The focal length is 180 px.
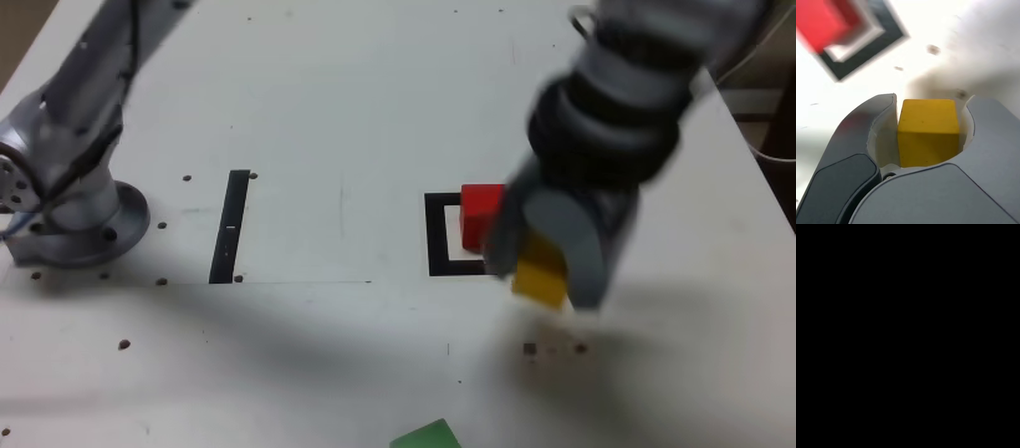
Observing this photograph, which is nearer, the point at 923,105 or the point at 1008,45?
the point at 923,105

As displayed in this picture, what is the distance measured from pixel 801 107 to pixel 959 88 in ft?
0.674

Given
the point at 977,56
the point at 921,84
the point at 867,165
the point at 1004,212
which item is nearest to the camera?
the point at 1004,212

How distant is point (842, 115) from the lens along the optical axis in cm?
23.6

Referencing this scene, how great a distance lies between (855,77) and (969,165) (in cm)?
17.0

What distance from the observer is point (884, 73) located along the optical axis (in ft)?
0.636

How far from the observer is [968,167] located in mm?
62

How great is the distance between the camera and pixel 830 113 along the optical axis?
0.777 feet

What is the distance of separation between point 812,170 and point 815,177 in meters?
0.300

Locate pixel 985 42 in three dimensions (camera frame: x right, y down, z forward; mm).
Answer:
(68, -61, 163)

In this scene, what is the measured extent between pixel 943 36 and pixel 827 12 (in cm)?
9.8

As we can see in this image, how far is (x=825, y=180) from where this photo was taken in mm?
65

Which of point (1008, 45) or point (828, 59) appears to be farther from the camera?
point (828, 59)

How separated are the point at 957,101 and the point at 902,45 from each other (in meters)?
0.082

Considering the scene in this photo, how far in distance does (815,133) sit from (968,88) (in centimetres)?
22.1

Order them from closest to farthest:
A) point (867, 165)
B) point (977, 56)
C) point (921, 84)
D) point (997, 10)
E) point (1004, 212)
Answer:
point (1004, 212) < point (867, 165) < point (997, 10) < point (977, 56) < point (921, 84)

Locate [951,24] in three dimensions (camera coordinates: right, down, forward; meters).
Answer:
(0.037, -0.075, 0.159)

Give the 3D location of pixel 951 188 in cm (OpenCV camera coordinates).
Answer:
(1.3, 2.3, 5.6)

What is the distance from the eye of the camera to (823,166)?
0.070 m

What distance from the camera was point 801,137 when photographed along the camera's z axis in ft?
0.901

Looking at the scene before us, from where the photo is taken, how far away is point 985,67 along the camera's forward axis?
6.87 inches

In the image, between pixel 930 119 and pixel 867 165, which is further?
pixel 930 119

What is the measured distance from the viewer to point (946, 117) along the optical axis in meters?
0.118
